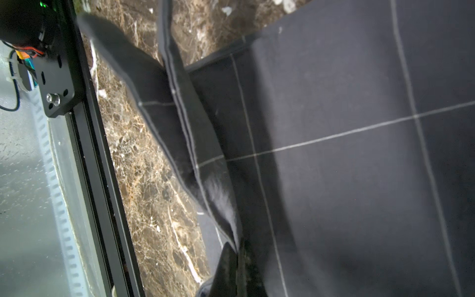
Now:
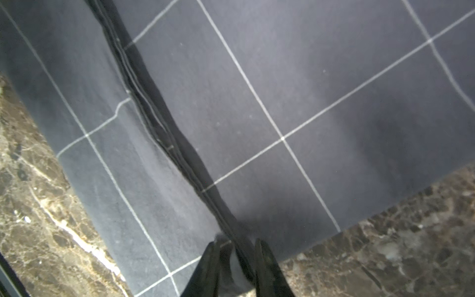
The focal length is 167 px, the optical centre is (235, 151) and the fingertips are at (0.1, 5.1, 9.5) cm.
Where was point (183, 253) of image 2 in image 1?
out of view
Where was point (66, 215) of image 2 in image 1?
[189, 244]
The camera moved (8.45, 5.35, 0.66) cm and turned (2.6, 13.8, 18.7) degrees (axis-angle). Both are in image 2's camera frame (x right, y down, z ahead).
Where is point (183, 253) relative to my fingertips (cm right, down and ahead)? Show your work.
Same point in image 1: out of view, so can't triangulate
Estimated depth: about 10.6 cm
Right of the camera: about -3.3 cm
Down from the camera: about 6.1 cm
Offset = (right, down, depth) - fingertips = (-3.3, 6.1, 10.6) - (0.1, 5.1, 9.5) = (-3.4, 1.0, 1.1) cm
Between the fingers? maybe
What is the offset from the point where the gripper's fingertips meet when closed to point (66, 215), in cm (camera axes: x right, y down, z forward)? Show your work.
Same point in image 1: (189, 244)
Lens distortion: small
Corrected for the turn = (189, 244) rotated by (-2.6, -13.8, -18.7) degrees = (179, 280)
Disparity in x = 179 - 66 = 113 px
Pixels from centre = 179 - 235 = -56 px
Depth = (focal length * move right - pixels from centre * move ahead) / disparity = (167 * 8.45 - (-56) * 0.66) / 113 = (1411.15 - (-36.96)) / 113 = 1448.11 / 113 = 12.8 cm
Right of the camera: about -13.0 cm
Down from the camera: about 4.6 cm
Offset = (right, down, depth) - fingertips = (-13.0, 4.6, 12.8) - (0.1, 5.1, 9.5) = (-13.1, -0.5, 3.3) cm
Between the fingers? no
